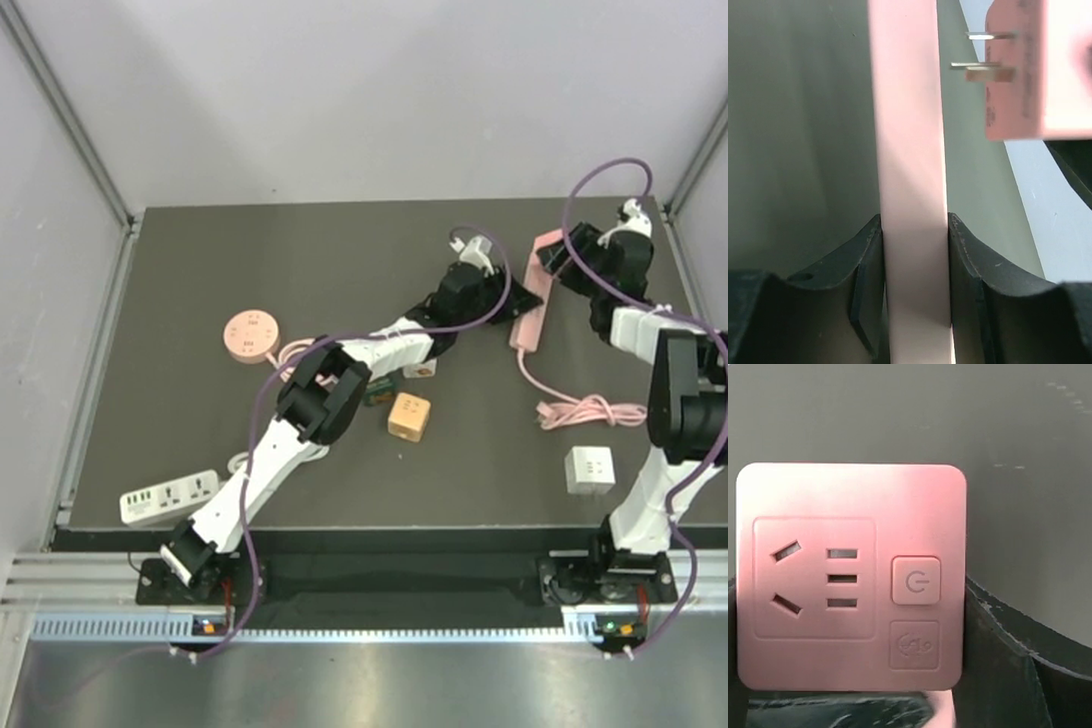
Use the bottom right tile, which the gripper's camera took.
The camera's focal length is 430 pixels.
i need the depth for the round power button at [916, 580] 10.7 centimeters.
Give your best guess for how wide the round power button at [916, 580] is. 1.2 centimeters.
